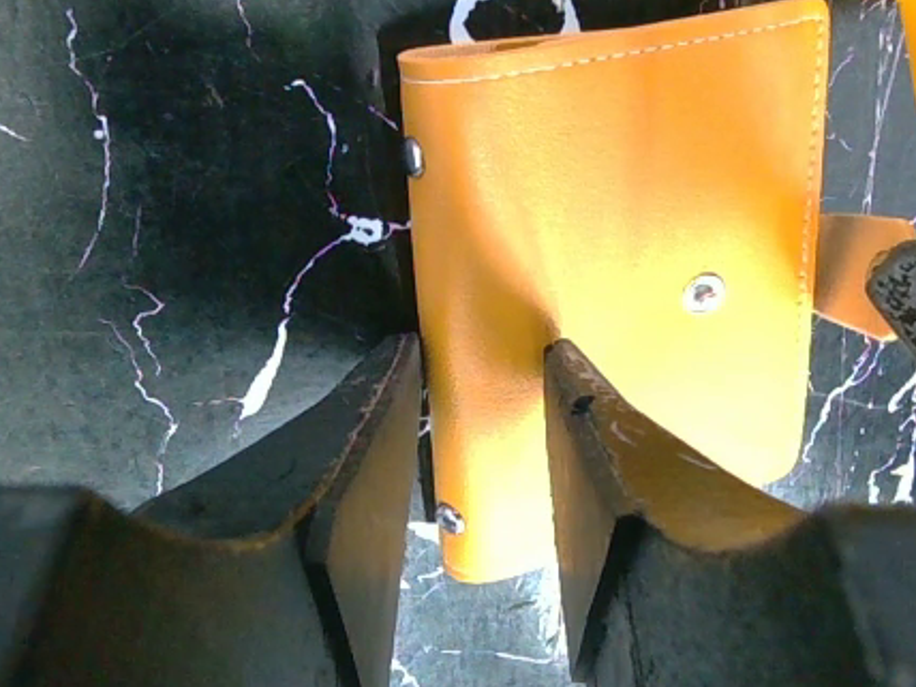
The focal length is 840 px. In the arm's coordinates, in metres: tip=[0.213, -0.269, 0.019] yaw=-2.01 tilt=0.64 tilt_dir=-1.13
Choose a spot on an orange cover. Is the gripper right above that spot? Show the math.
Orange cover: at (606, 168)
Going straight down, the gripper lands at: (478, 357)
Offset right in the picture ~ 0.020 m
Offset up in the picture ~ 0.036 m
Picture right, in the arm's axes = (cos(yaw), sin(yaw)) = (cos(-2.01), sin(-2.01)) = (-0.425, -0.905)
Picture up, in the arm's axes = (-sin(yaw), cos(yaw)) = (0.905, -0.425)
Move = offset right * picture right + offset up * picture up = 0.020 * (-0.425, -0.905) + 0.036 * (0.905, -0.425) = (0.024, -0.033) m
New position = tip + move = (0.213, -0.269) + (0.024, -0.033) = (0.237, -0.302) m
Length of the move = sqrt(0.024**2 + (-0.033)**2) = 0.041 m
Lined up (within 0.02 m)? 0.041 >= 0.02, so no
